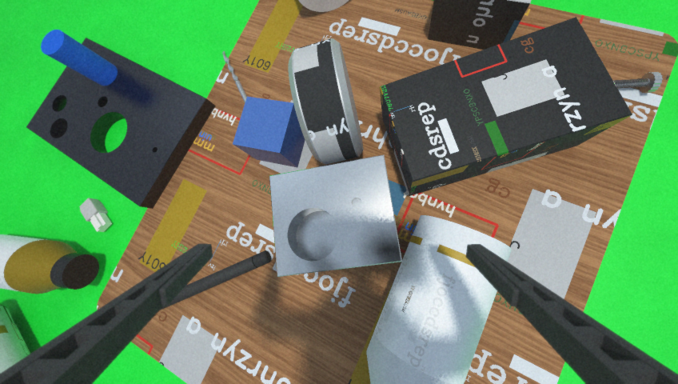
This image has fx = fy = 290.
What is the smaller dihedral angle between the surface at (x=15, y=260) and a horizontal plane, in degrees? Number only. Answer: 15
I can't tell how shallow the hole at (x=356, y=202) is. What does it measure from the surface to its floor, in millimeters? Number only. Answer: 4
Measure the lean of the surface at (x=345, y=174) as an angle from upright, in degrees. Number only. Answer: 90
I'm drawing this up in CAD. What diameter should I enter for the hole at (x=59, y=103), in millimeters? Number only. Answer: 19
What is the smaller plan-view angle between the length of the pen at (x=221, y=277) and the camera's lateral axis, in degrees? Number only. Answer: 22
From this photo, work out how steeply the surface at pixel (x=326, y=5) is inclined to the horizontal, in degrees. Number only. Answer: 90
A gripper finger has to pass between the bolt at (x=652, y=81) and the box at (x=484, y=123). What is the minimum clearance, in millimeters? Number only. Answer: 29
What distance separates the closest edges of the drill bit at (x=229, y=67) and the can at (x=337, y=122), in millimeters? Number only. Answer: 66
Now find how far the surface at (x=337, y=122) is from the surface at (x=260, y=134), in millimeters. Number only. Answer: 75
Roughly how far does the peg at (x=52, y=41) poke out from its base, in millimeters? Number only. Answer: 50
